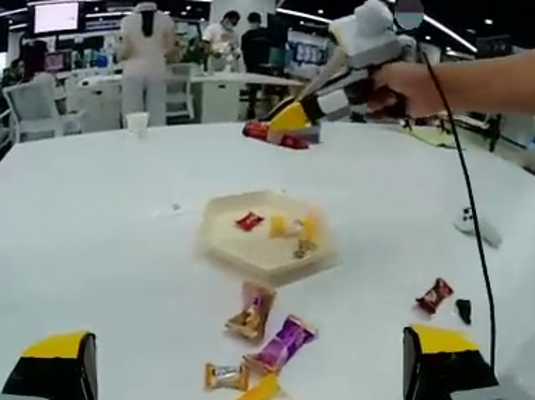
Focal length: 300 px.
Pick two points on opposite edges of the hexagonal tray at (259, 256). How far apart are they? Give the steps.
Actual size ~ 17.5 cm
Opposite edges: (202, 216), (334, 256)
Size in pixels = sqrt((334 - 202)**2 + (256 - 216)**2) = 138 px
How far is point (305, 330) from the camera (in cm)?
25.9
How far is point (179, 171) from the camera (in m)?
0.467
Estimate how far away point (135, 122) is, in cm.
61.5
